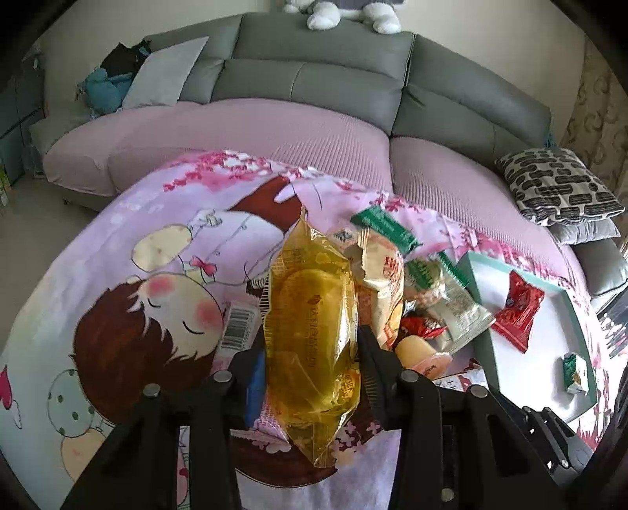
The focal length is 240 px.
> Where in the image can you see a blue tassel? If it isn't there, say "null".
null
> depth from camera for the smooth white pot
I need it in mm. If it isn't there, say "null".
null
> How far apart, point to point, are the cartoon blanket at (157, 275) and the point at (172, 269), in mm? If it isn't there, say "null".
15 mm
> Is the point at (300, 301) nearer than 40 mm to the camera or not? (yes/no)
No
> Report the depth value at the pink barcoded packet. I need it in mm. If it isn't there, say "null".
153 mm
